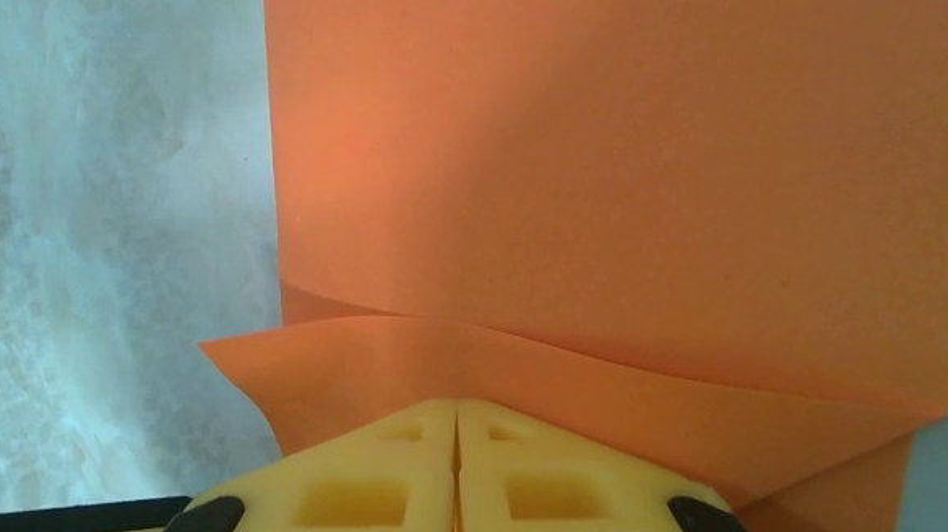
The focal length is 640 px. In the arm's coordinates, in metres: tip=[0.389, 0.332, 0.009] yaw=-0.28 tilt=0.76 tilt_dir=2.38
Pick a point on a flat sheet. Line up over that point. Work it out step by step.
Flat sheet: pixel (620, 68)
Spot straight below the gripper: (471, 424)
Offset right in the image ≈ 0.023 m
Offset up in the image ≈ 0.050 m
Image right, in the arm's axes = (cos(yaw), sin(yaw)) = (cos(-0.28), sin(-0.28)) = (0.961, -0.276)
Image up, in the arm's axes = (-sin(yaw), cos(yaw)) = (0.276, 0.961)
Move = offset right × image right + offset up × image up = 0.023 × (0.961, -0.276) + 0.050 × (0.276, 0.961) = (0.036, 0.042) m
Target = tip + move = (0.389, 0.332) + (0.036, 0.042) = (0.425, 0.374) m
Length of the move = √(0.036² + 0.042²) = 0.055 m
Lined up before moving (within 0.02 m)? 0.055 ≥ 0.02, so no
